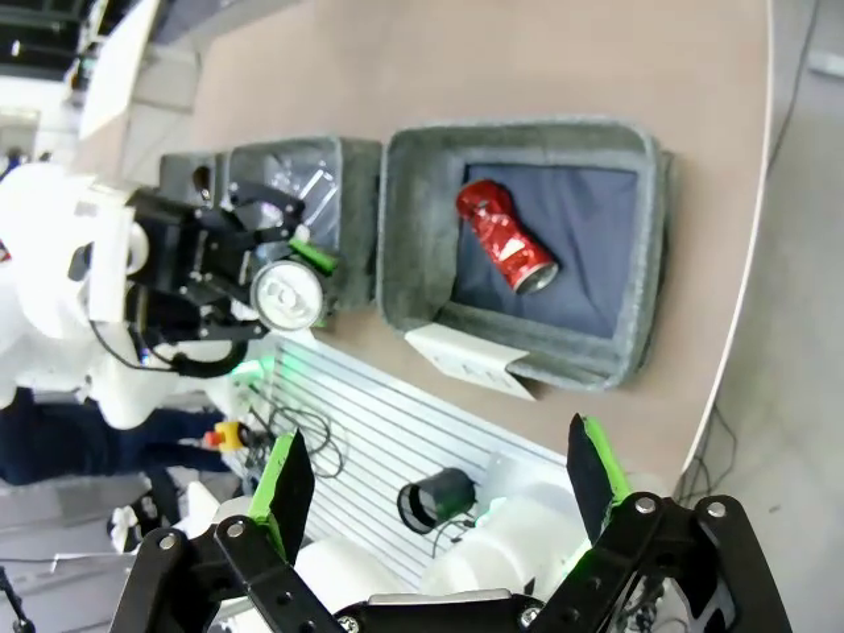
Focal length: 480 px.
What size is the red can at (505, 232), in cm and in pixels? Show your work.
Real size ≈ 13.2 cm
Endpoints: (471, 184), (543, 286)
Size in the image = √((543 - 471)² + (286 - 184)²) = 125 px
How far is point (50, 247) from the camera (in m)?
0.328
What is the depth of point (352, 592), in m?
0.368
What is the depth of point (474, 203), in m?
0.495
